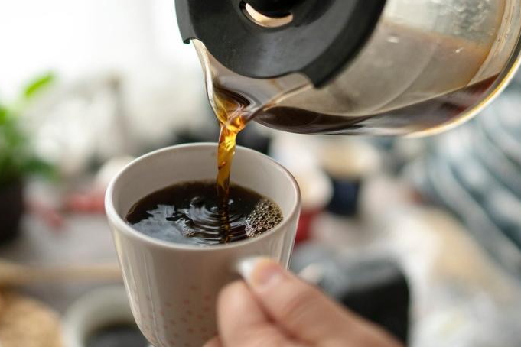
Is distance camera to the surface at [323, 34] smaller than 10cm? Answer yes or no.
no

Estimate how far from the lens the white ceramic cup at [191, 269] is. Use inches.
14.4in

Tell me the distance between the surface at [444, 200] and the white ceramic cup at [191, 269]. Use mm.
592mm

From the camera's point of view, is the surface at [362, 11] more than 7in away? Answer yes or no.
yes

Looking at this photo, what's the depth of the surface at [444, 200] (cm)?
89.1cm

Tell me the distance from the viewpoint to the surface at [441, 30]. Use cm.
35.3cm

